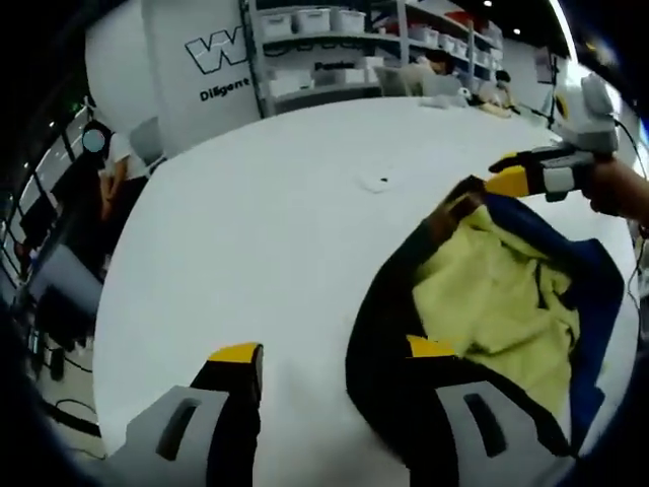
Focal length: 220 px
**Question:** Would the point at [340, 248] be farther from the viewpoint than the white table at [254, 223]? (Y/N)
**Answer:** N.

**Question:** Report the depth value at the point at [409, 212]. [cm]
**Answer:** Roughly 23.7 cm.

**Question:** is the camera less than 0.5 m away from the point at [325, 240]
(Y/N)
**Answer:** Y.

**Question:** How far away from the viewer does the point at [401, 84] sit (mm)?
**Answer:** Roughly 1150 mm.

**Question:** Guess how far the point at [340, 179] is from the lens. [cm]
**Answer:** Roughly 30.0 cm.

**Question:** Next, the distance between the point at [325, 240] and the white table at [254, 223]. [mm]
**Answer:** Roughly 96 mm.

